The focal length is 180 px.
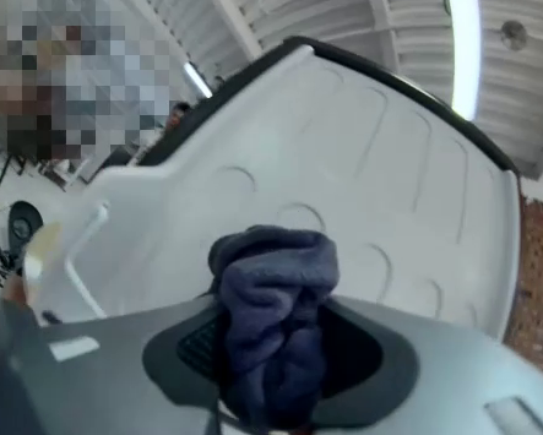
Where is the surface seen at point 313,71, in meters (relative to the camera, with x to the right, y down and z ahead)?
(0.048, -0.171, 0.177)

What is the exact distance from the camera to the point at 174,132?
0.505ft

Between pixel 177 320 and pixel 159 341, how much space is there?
14 mm

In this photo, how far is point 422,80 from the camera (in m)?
1.148

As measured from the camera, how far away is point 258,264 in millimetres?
85

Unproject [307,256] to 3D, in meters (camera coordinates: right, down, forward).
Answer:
(0.017, 0.019, 0.088)

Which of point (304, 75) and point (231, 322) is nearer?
point (231, 322)

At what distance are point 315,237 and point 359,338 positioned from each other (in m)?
0.053

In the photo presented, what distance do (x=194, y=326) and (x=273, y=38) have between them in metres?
2.517

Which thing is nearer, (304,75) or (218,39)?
(304,75)

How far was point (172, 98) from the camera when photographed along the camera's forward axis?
9.705 feet

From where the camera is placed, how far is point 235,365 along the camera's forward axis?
0.084 metres

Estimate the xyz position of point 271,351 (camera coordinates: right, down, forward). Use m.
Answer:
(-0.001, 0.068, 0.084)

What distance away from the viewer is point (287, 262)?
8.5 centimetres

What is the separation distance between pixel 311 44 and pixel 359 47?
5.793 feet

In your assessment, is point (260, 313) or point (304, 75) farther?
point (304, 75)

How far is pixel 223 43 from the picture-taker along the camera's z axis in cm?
184.4

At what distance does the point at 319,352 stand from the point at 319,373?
0.040 ft

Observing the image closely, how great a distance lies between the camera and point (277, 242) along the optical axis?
0.097 metres

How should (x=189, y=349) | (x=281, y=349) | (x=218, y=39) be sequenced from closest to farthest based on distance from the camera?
(x=189, y=349) < (x=281, y=349) < (x=218, y=39)

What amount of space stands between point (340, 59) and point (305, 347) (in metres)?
0.284

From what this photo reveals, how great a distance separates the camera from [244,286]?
83mm

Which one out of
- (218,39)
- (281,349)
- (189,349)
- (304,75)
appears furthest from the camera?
(218,39)
